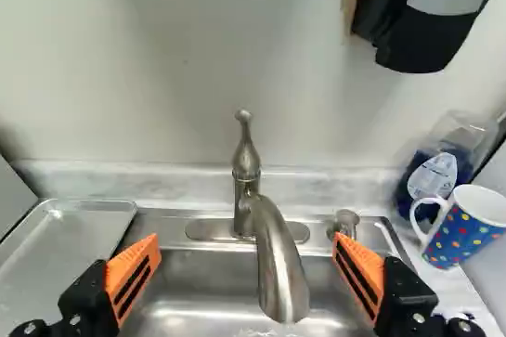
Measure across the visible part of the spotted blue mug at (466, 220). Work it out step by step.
Real size ≈ 10.2 cm
Edge pixels: (456, 189), (476, 251)
Size in the image = √((476 − 456)² + (251 − 189)²) = 65 px
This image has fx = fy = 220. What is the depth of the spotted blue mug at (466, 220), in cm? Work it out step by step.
Distance from the camera = focal length × real size / size in the image = 220 × 10.2 / 65 = 34.5 cm
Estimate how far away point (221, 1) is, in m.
0.300
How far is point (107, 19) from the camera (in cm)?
32.0
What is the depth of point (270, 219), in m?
0.239
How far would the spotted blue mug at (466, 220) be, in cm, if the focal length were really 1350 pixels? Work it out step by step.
Distance from the camera = focal length × real size / size in the image = 1350 × 10.2 / 65 = 211.8 cm
